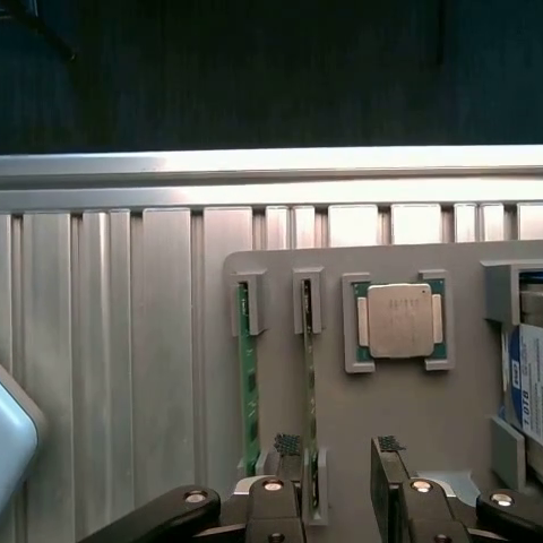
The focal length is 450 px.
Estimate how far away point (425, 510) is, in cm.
9.3
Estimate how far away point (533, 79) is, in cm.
115.7
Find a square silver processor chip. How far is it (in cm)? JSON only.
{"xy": [399, 308], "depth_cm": 26.0}
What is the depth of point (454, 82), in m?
1.155
